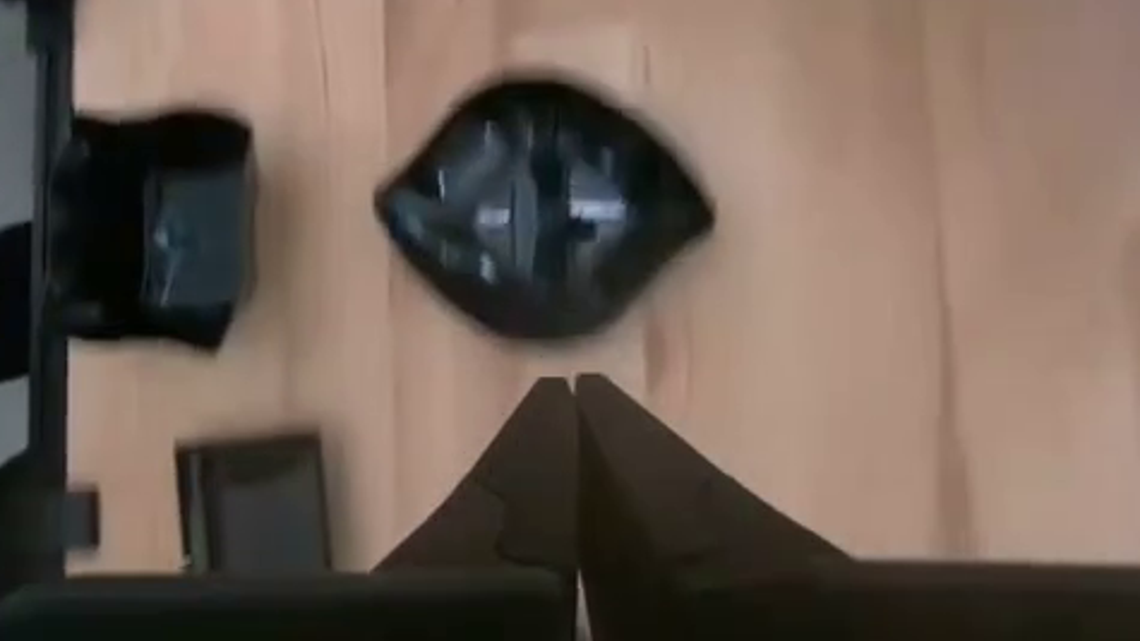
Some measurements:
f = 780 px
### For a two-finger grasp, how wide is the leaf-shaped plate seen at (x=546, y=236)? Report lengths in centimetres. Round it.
roughly 8 cm

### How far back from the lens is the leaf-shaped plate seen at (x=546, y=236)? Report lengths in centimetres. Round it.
roughly 24 cm

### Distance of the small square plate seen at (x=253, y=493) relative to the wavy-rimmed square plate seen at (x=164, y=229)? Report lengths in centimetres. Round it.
roughly 11 cm

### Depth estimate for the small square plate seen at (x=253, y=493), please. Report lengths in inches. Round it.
roughly 11 in

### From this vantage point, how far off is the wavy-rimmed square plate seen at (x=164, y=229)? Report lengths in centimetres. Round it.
roughly 30 cm

